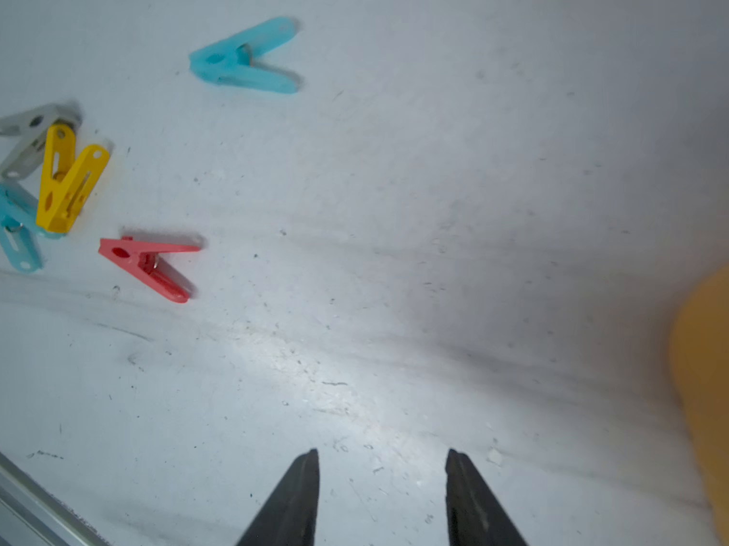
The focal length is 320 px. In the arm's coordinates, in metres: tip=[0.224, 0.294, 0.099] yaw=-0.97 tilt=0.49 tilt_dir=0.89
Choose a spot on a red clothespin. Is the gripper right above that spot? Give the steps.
Red clothespin: at (132, 255)
Going straight down, the gripper lands at: (407, 391)
Error right in the image ≈ -0.156 m
Error up in the image ≈ 0.067 m
Image right, in the arm's axes = (cos(yaw), sin(yaw)) = (cos(-0.97), sin(-0.97)) = (0.565, -0.825)
Image up, in the arm's axes = (-sin(yaw), cos(yaw)) = (0.825, 0.565)
Move = error right * image right + error up * image up = -0.156 * (0.565, -0.825) + 0.067 * (0.825, 0.565) = (-0.033, 0.167) m
Target = tip + move = (0.224, 0.294) + (-0.033, 0.167) = (0.191, 0.461) m
Length of the move = sqrt((-0.033)^2 + 0.167^2) = 0.170 m
Lined up (within 0.02 m)? 0.170 >= 0.02, so no
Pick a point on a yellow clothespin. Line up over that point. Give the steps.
Yellow clothespin: at (68, 183)
Going straight down, the gripper lands at: (407, 391)
Error right in the image ≈ -0.201 m
Error up in the image ≈ 0.107 m
Image right, in the arm's axes = (cos(yaw), sin(yaw)) = (cos(-0.97), sin(-0.97)) = (0.565, -0.825)
Image up, in the arm's axes = (-sin(yaw), cos(yaw)) = (0.825, 0.565)
Move = error right * image right + error up * image up = -0.201 * (0.565, -0.825) + 0.107 * (0.825, 0.565) = (-0.025, 0.226) m
Target = tip + move = (0.224, 0.294) + (-0.025, 0.226) = (0.199, 0.520) m
Length of the move = sqrt((-0.025)^2 + 0.226^2) = 0.227 m
Lined up to begin with (within 0.02 m)? 0.227 >= 0.02, so no
